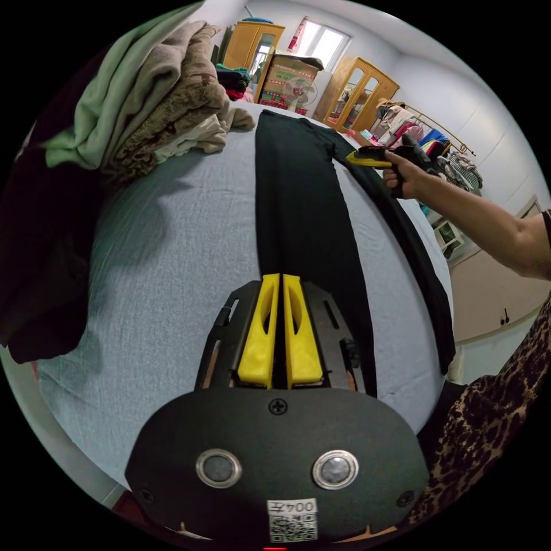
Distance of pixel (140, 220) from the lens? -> 0.205 metres.
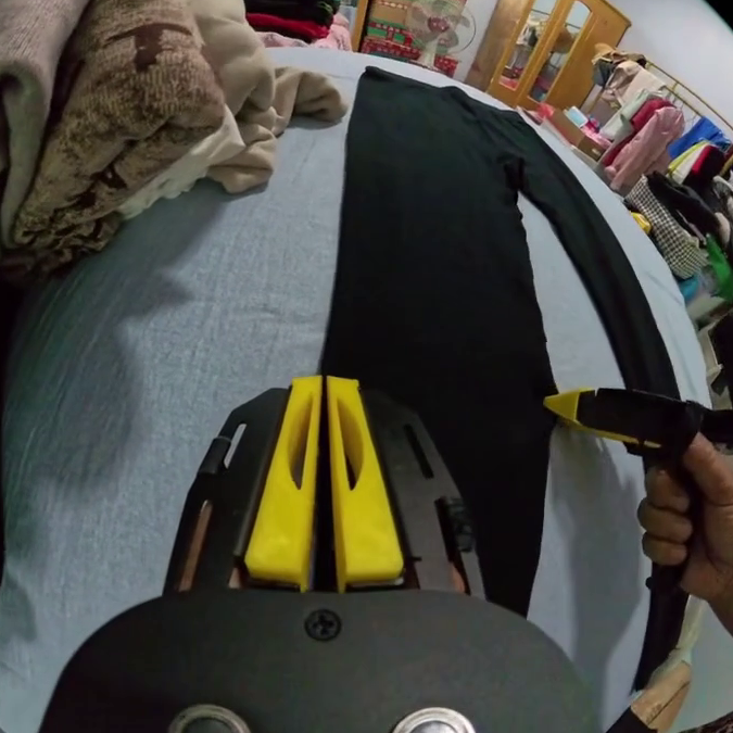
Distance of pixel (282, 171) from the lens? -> 0.330 metres.
